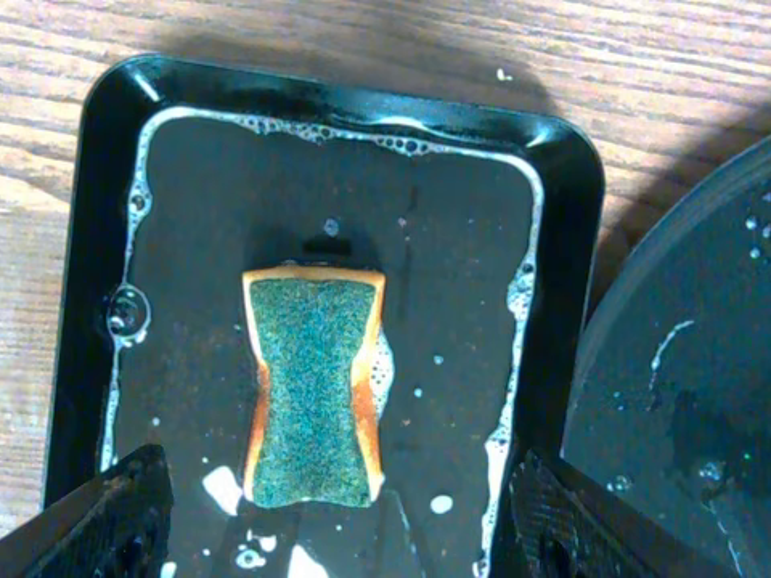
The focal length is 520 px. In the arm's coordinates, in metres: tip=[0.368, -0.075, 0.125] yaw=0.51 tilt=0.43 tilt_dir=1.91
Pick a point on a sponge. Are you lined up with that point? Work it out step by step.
Sponge: at (314, 386)
Going straight down, the gripper lands at: (320, 373)
Gap right in the image: about -0.002 m
Gap up in the image: about -0.005 m
Image right, in the arm's axes = (cos(yaw), sin(yaw)) = (cos(0.51), sin(0.51)) = (0.873, 0.488)
Image up, in the arm's axes = (-sin(yaw), cos(yaw)) = (-0.488, 0.873)
Move = gap right * image right + gap up * image up = -0.002 * (0.873, 0.488) + (-0.005) * (-0.488, 0.873) = (0.001, -0.005) m
Goal = tip + move = (0.368, -0.075) + (0.001, -0.005) = (0.369, -0.080) m
Distance to move = sqrt(0.001^2 + (-0.005)^2) = 0.005 m
Lined up (within 0.02 m)? 0.005 < 0.02, so yes
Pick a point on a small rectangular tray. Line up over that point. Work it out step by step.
Small rectangular tray: at (101, 241)
Going straight down, the gripper lands at: (320, 373)
Gap right in the image: about -0.082 m
Gap up in the image: about 0.047 m
Image right, in the arm's axes = (cos(yaw), sin(yaw)) = (cos(0.51), sin(0.51)) = (0.873, 0.488)
Image up, in the arm's axes = (-sin(yaw), cos(yaw)) = (-0.488, 0.873)
Move = gap right * image right + gap up * image up = -0.082 * (0.873, 0.488) + 0.047 * (-0.488, 0.873) = (-0.095, 0.001) m
Goal = tip + move = (0.368, -0.075) + (-0.095, 0.001) = (0.273, -0.074) m
Distance to move = sqrt((-0.095)^2 + 0.001^2) = 0.095 m
Lined up to begin with (within 0.02 m)? 0.095 >= 0.02, so no
